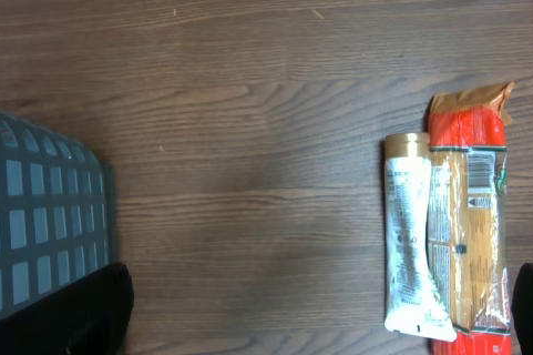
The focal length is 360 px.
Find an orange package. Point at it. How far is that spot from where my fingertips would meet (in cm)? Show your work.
Where the fingertips would meet: at (314, 284), depth ≈ 9.5 cm
Orange package: at (469, 118), depth ≈ 37.0 cm
Forward = object depth − fingertip depth = 37.0 − 9.5 = 27.5 cm
Right of the fingertips ≈ 15.7 cm
Down from the fingertips ≈ -7.4 cm
Distance = √(forward² + right² + down²) = √(27.5² + 15.7² + (-7.4)²) = 32.5 cm
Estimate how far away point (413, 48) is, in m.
0.427
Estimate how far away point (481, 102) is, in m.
0.372
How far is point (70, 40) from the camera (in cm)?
43.3
